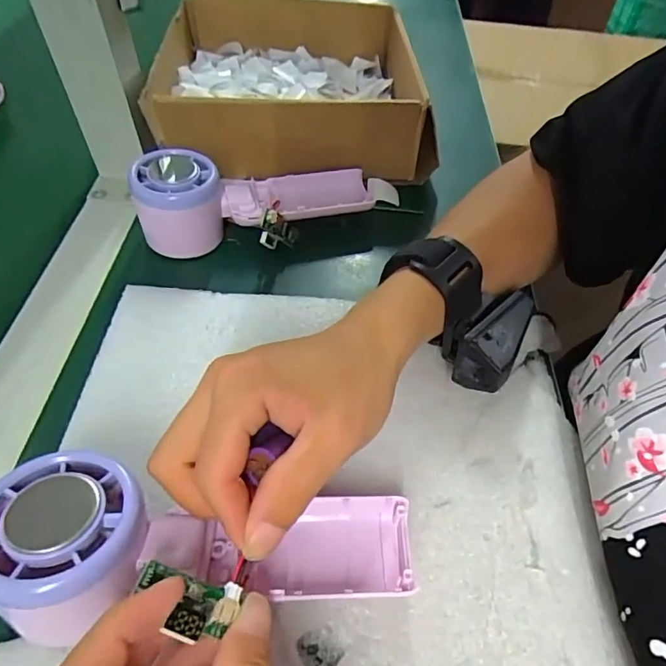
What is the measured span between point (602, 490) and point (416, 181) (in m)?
0.29

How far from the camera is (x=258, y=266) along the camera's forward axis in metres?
0.36

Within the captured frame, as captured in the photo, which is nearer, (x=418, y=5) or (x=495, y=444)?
(x=495, y=444)

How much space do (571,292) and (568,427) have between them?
11.2 centimetres

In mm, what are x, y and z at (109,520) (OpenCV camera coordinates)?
(-82, 69, 195)

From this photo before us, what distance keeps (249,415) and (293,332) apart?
0.384 ft

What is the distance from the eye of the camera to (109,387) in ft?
0.94

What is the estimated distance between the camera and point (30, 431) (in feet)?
0.93

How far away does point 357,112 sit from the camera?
0.37 m

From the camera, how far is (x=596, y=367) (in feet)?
0.76

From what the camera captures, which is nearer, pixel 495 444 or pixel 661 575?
pixel 661 575

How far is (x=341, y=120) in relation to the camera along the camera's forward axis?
1.221 ft

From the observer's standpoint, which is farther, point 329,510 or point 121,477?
point 329,510

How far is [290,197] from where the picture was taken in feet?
1.28

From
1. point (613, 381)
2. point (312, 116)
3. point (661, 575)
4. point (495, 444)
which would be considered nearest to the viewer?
point (661, 575)

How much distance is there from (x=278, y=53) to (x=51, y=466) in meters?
0.44

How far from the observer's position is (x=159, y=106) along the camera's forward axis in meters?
0.36

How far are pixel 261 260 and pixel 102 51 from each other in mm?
169

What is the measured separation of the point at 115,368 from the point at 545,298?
11.15 inches

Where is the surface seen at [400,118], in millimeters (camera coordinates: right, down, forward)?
(53, -165, 375)

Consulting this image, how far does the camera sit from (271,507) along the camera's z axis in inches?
7.83

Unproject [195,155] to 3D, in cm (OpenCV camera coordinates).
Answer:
(-9.3, -12.2, 34.8)

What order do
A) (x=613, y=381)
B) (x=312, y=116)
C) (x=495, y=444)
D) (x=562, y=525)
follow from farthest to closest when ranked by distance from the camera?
1. (x=312, y=116)
2. (x=495, y=444)
3. (x=562, y=525)
4. (x=613, y=381)
